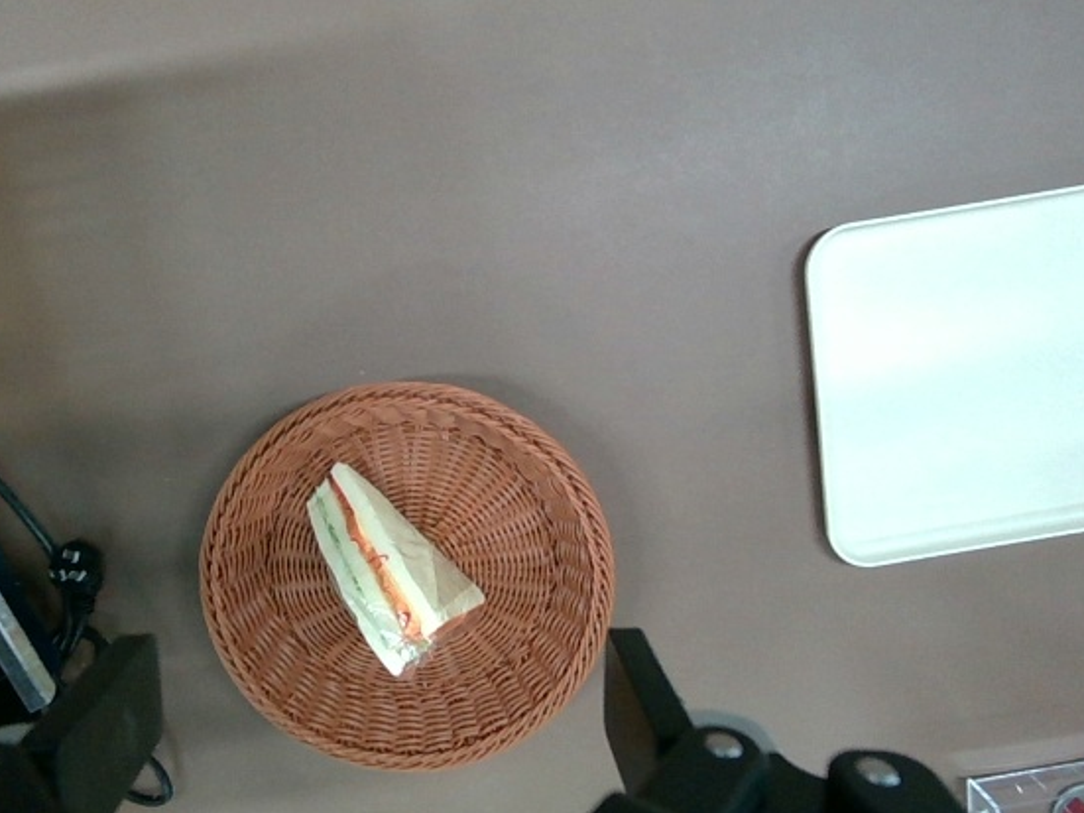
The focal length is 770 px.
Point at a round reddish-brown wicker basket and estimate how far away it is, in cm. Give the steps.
Position in the image: (486, 485)
Edge pixels: (201, 575), (612, 575)
Size in pixels = 612 - 201 = 411 px
True size ~ 29.0 cm
Depth = focal length * true size / size in pixels = 770 * 29.0 / 411 = 54.3 cm
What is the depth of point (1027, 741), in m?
0.631
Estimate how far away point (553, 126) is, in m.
0.542
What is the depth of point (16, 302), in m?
0.555
